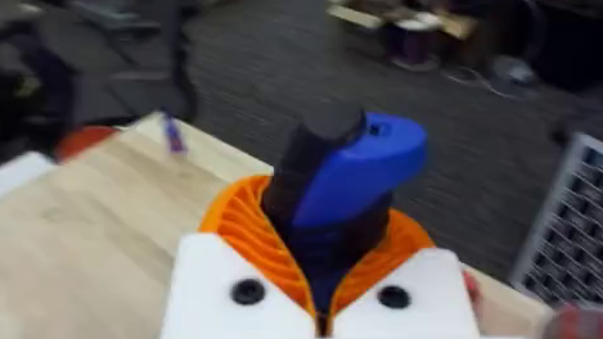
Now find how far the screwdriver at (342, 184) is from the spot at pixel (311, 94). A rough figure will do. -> 3.0 m
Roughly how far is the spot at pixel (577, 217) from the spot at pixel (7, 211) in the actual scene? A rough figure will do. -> 1.6 m
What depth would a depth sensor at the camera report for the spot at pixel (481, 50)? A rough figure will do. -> 3.3 m
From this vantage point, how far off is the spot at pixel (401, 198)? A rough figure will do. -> 2.3 m
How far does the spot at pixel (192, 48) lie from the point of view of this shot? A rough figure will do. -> 3.7 m
